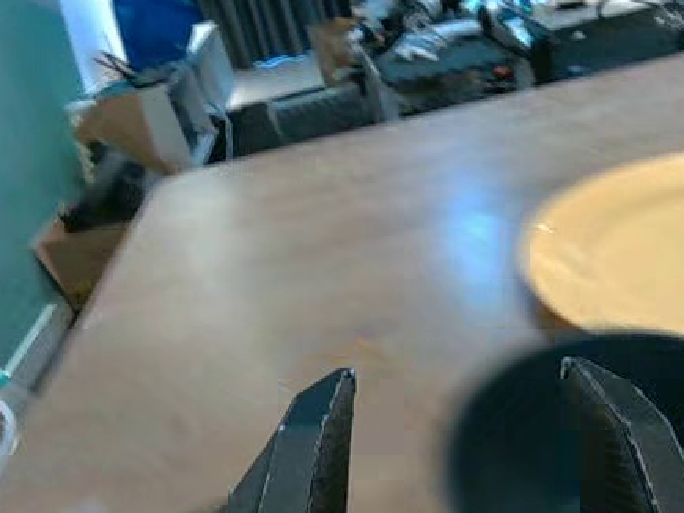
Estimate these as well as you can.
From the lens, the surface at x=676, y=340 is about 0.177 metres away.
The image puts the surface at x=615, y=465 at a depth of 0.077 metres.
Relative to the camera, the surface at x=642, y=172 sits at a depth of 0.366 metres.
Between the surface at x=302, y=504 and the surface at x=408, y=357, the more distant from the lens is the surface at x=408, y=357.
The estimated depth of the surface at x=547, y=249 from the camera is 0.314 metres.
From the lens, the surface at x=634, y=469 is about 0.072 metres away.
